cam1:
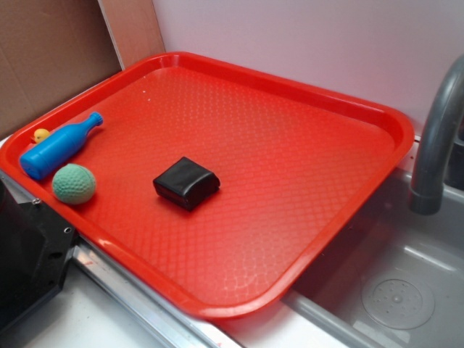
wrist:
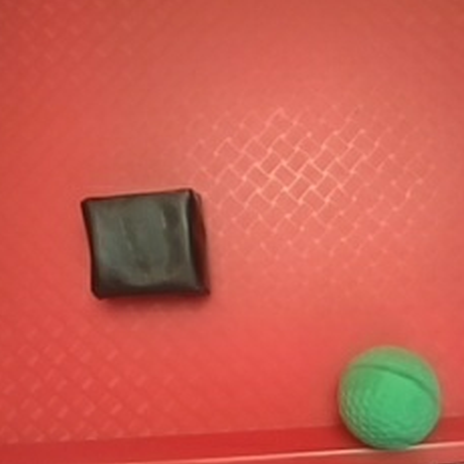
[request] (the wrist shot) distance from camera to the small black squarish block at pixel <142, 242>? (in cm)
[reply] 27 centimeters
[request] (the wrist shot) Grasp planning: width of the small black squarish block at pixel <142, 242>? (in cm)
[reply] 5 centimeters
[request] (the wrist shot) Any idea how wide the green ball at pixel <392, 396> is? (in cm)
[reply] 4 centimeters
